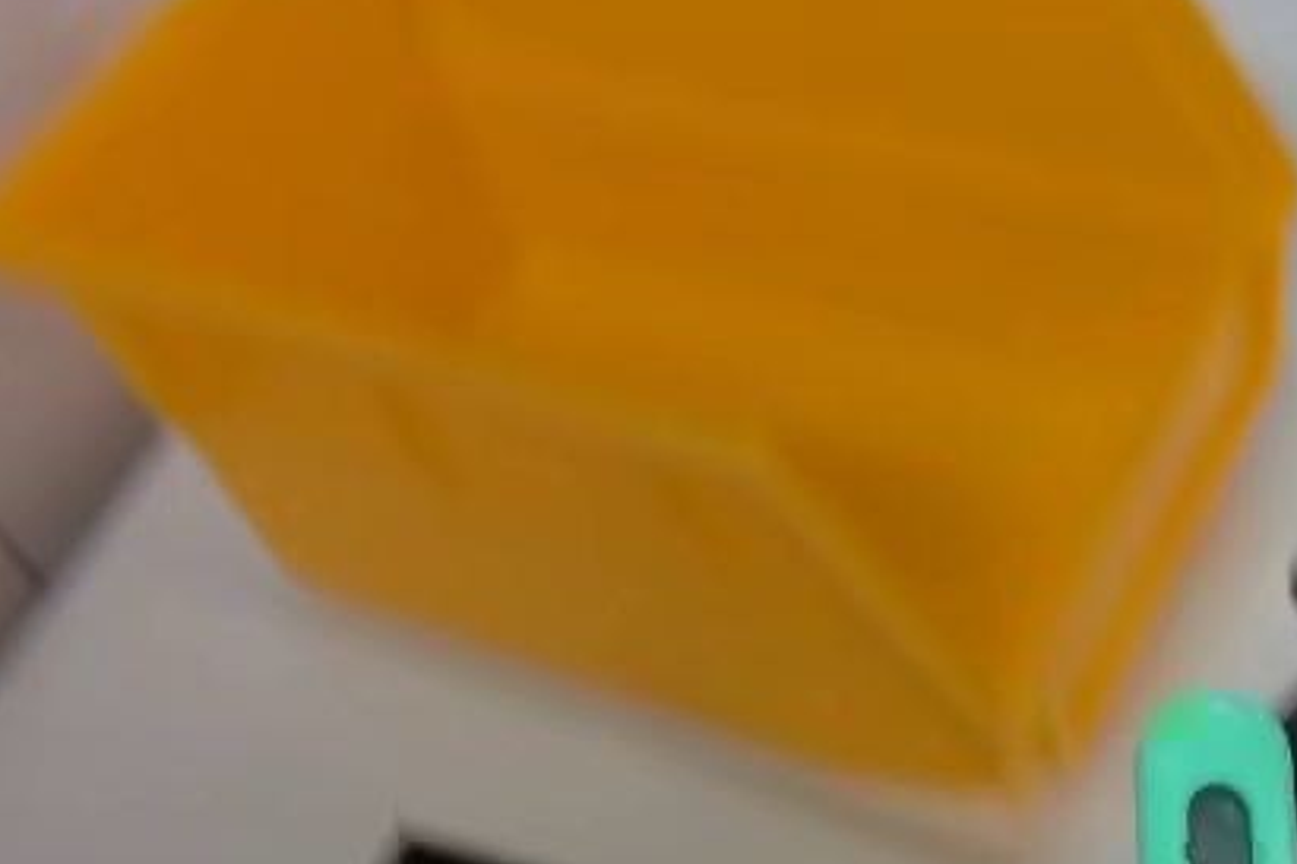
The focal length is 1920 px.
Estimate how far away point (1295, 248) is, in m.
0.446
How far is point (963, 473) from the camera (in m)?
0.425
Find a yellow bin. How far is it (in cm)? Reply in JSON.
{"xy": [744, 327], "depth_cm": 46.8}
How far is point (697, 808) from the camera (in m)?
0.399
